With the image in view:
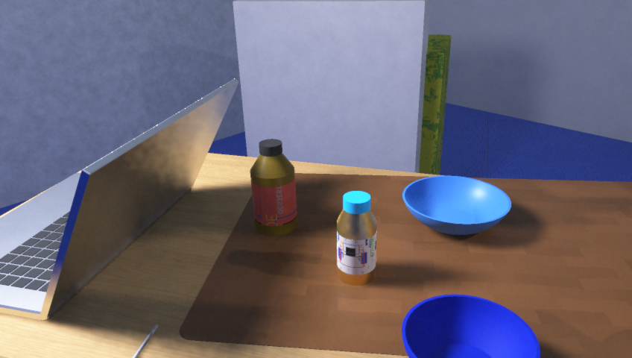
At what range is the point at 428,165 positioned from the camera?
2.228 meters

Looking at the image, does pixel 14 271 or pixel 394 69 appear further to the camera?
pixel 394 69

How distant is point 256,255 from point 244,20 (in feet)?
5.179

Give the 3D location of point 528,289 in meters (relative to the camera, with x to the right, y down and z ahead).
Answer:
(0.236, 0.122, 0.553)

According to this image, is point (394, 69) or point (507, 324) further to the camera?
point (394, 69)

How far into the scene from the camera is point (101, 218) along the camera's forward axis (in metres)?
0.510

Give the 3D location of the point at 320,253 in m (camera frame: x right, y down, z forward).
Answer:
(0.005, 0.094, 0.628)

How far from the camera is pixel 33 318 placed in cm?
53.0

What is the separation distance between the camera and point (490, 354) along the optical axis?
0.460m

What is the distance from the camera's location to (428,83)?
6.819 ft

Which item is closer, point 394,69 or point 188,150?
point 188,150

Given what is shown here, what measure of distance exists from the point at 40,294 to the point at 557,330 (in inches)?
21.54

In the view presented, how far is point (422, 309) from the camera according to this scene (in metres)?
0.474

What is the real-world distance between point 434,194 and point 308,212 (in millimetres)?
186

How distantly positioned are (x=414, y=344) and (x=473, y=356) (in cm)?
5.7

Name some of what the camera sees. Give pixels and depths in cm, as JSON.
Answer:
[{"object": "bowl", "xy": [456, 203], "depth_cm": 72.2}, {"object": "laptop", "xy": [102, 210], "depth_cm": 50.0}, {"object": "bottle", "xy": [273, 190], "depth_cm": 64.2}]

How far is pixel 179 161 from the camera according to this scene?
658mm

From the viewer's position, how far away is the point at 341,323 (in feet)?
1.678
